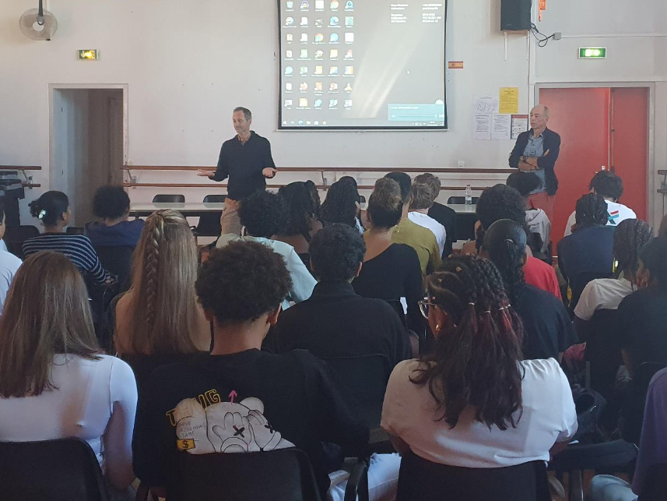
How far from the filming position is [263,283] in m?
1.80

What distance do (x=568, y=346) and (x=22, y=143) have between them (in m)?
7.82

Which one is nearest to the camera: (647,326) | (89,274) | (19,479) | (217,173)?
(19,479)

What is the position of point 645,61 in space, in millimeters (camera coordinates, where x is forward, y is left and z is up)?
(8241, -3304, 1994)

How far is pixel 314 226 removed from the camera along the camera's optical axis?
169 inches

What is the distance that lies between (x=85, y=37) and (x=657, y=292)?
7693 millimetres

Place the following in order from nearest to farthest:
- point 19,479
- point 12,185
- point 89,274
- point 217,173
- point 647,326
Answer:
point 19,479, point 647,326, point 89,274, point 217,173, point 12,185

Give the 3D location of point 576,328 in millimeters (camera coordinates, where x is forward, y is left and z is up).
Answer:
(3131, -976, -313)

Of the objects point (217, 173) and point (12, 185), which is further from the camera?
point (12, 185)

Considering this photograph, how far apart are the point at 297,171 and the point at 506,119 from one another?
2336 mm

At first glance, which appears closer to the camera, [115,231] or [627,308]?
[627,308]

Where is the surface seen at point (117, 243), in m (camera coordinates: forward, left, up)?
(4.38, 1.20, 0.04)

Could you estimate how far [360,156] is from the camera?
8614 millimetres

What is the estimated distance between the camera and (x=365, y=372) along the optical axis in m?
2.41

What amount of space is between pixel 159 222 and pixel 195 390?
95 cm

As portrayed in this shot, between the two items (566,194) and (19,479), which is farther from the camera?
(566,194)

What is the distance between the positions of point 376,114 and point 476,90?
3.65ft

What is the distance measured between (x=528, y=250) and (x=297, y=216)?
1.39 metres

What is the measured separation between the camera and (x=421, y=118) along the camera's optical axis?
8.49m

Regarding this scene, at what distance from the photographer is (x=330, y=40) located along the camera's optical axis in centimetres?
848

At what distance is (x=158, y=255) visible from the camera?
7.85 ft

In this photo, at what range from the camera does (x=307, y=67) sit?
855 cm

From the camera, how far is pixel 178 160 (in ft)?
28.9
